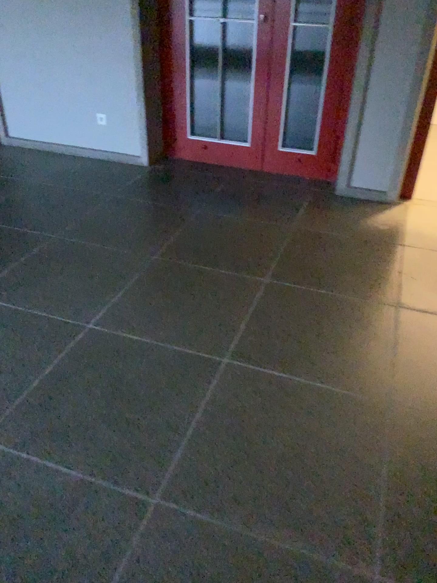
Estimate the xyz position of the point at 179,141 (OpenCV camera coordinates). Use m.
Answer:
(-0.32, -1.22, 4.10)

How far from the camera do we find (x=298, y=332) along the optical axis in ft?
7.33

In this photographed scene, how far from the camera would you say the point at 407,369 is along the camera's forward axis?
2043mm

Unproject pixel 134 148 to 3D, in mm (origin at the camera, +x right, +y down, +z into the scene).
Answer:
(-693, -1141, 4023)

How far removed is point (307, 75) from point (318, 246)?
4.63 feet

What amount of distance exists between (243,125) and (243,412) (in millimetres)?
2702

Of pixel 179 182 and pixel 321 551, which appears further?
pixel 179 182

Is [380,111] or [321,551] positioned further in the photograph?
[380,111]

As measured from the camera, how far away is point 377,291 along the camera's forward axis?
8.32 ft

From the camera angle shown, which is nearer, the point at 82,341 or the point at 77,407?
the point at 77,407

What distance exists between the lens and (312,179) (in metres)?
3.80

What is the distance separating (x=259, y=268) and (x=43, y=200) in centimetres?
172

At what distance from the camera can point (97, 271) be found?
2650mm

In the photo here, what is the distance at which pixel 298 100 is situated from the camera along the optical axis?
3.62m

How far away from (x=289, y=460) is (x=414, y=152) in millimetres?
2575

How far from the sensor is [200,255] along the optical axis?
2.81 meters

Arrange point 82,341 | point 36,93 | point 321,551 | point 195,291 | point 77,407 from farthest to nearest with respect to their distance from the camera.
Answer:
point 36,93, point 195,291, point 82,341, point 77,407, point 321,551

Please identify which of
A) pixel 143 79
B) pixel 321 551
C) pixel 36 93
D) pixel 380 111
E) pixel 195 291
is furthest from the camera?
pixel 36 93

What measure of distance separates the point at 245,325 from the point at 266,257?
2.14ft

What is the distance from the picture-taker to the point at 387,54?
3064mm

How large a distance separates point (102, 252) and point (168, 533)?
1748 mm

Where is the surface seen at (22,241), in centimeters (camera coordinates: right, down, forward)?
(-117, -26, 291)

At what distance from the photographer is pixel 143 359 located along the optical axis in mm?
2062
